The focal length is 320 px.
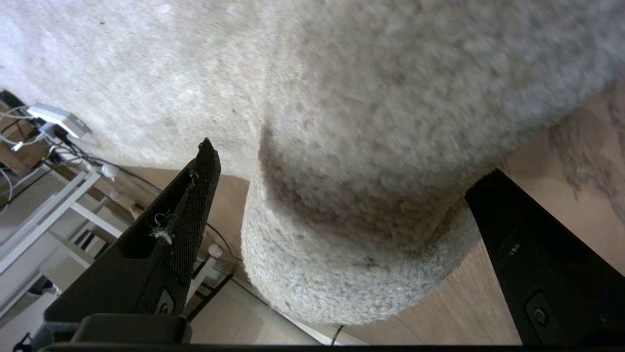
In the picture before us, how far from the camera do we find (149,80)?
1.176 ft

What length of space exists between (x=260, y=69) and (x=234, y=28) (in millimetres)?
35

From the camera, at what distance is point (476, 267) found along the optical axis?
1.114 ft

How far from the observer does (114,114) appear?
52.9cm

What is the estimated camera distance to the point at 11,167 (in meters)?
1.131

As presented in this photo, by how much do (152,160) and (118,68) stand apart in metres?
0.286

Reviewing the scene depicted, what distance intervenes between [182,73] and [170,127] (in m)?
0.156

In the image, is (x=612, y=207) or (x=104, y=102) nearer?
(x=612, y=207)

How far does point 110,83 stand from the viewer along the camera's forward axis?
42.8cm

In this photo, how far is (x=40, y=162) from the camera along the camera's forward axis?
4.033 feet

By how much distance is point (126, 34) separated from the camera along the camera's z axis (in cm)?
30.5

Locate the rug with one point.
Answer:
[362, 254]

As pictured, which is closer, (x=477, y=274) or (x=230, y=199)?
(x=477, y=274)

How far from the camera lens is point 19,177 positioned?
1213 millimetres

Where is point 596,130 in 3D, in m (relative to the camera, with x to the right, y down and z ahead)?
(0.167, -0.029, 0.184)

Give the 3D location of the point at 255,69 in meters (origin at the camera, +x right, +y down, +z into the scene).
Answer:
(-0.046, -0.088, 0.253)

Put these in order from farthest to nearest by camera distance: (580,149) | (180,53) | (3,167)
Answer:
(3,167)
(180,53)
(580,149)

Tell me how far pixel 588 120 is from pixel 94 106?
2.161 ft
